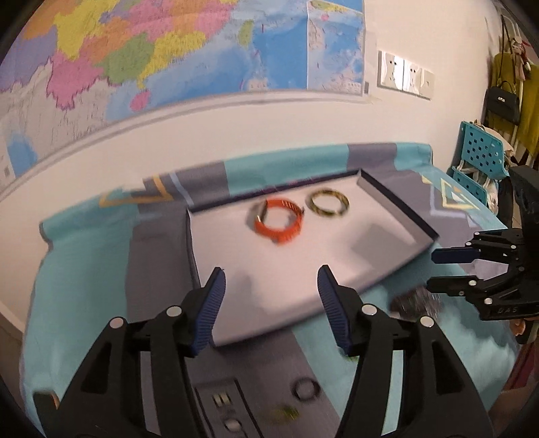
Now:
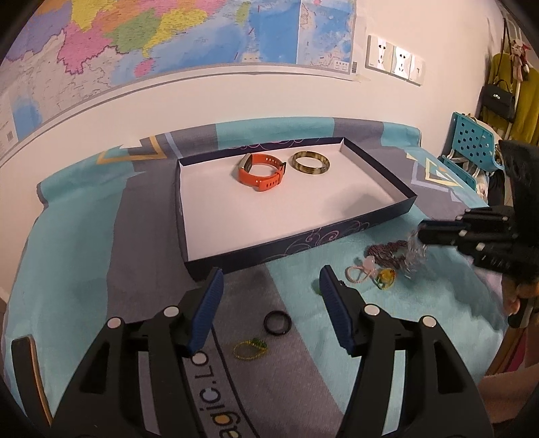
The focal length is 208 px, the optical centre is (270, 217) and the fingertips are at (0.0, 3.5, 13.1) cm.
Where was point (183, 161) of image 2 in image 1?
[192, 210]
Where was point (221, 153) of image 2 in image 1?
[233, 199]
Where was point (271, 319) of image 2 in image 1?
[299, 385]
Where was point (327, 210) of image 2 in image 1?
[352, 260]
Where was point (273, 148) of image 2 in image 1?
[288, 188]
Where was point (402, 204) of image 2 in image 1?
[425, 247]
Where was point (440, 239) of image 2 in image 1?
[453, 289]
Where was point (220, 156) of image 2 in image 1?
[232, 201]
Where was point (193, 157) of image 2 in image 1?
[203, 205]
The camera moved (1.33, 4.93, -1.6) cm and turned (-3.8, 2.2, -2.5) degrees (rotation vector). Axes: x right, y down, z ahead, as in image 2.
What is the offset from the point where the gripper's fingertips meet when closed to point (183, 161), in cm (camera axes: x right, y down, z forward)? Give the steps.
Same point in image 1: (192, 210)
Lens distortion: too large to triangulate
Depth ≈ 27.8 cm
Right of the camera ≈ -12.9 cm
Down from the camera ≈ -8.3 cm
From the fingertips = (right, down, depth) − fingertips = (-12.9, -8.3, 27.8) − (0.0, 3.5, 13.1) = (-12.9, -11.8, 14.7) cm
Is that point where the fingertips would close? no
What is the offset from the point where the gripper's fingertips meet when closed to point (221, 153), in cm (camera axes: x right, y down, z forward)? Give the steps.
Same point in image 1: (233, 199)
Lens distortion: too large to triangulate
Depth ≈ 29.5 cm
Right of the camera ≈ -7.4 cm
Down from the camera ≈ -9.7 cm
From the fingertips = (right, down, depth) − fingertips = (-7.4, -9.7, 29.5) − (0.0, 3.5, 13.1) = (-7.4, -13.2, 16.4) cm
Is that point where the fingertips would close? no
